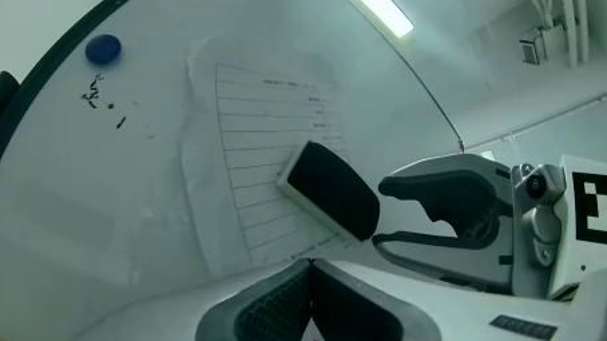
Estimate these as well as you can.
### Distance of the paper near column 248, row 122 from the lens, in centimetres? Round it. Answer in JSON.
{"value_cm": 18}

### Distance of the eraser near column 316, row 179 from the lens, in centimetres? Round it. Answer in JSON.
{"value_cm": 17}

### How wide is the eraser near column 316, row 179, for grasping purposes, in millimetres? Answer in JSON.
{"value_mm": 57}

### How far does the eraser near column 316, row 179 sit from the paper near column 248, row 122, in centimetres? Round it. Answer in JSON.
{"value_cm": 8}

